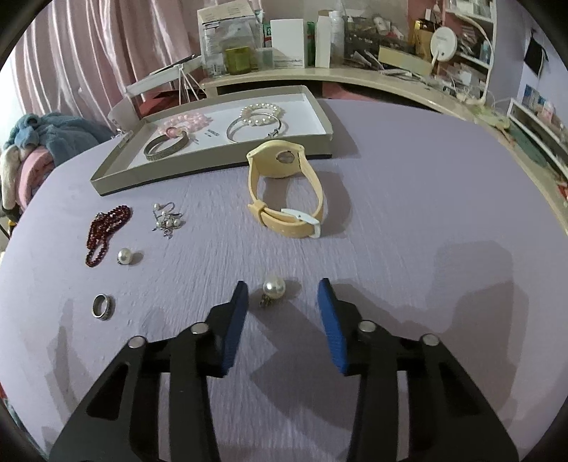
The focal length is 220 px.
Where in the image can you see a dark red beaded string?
(105, 229)

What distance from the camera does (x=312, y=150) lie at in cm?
20.1

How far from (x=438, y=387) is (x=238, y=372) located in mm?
98

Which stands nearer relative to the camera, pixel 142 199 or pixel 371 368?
pixel 371 368

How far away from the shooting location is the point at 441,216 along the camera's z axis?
6.13 inches

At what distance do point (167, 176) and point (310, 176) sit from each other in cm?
15.8

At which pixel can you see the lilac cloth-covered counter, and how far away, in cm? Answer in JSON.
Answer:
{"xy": [408, 185], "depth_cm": 18.1}

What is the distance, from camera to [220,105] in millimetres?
315

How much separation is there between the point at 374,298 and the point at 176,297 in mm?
128

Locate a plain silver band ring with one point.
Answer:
(104, 306)

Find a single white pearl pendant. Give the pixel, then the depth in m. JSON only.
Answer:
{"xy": [273, 287], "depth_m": 0.124}

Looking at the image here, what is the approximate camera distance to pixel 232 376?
99 millimetres

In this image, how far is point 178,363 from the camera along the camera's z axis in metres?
0.056

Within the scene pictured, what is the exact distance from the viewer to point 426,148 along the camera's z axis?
8.78 inches

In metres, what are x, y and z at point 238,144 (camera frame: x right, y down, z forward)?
(-0.041, -0.080, 0.187)

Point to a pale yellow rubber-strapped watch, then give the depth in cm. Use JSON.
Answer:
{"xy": [284, 192], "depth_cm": 18.3}

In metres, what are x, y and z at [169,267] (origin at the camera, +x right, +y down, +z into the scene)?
(-0.084, 0.026, 0.145)

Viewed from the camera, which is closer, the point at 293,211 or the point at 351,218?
the point at 293,211

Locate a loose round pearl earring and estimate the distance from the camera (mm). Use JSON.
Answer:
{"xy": [124, 256], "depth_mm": 143}

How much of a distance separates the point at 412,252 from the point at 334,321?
9.4 cm

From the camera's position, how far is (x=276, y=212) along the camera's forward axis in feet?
0.470

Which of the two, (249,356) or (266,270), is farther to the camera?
(266,270)

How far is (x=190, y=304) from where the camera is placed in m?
0.127
